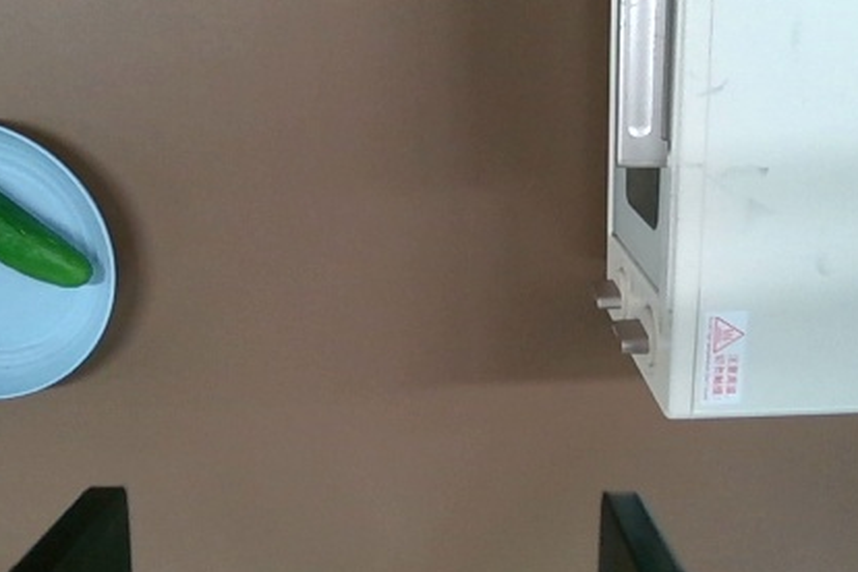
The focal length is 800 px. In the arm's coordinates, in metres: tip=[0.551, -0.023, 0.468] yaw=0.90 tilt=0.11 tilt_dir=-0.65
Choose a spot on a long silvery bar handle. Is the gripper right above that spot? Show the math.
Long silvery bar handle: pixel (643, 34)
Going straight down, the gripper lands at: (417, 144)
Error right in the picture ≈ 0.120 m
Error up in the picture ≈ 0.082 m
Picture right, in the arm's axes = (cos(yaw), sin(yaw)) = (cos(0.90), sin(0.90)) = (0.622, 0.783)
Picture up, in the arm's axes = (-sin(yaw), cos(yaw)) = (-0.783, 0.622)
Move = error right × picture right + error up × picture up = 0.120 × (0.622, 0.783) + 0.082 × (-0.783, 0.622) = (0.010, 0.145) m
Target = tip + move = (0.551, -0.023) + (0.010, 0.145) = (0.561, 0.122) m
Length of the move = √(0.010² + 0.145²) = 0.145 m
Lined up (within 0.02 m)? 0.145 ≥ 0.02, so no
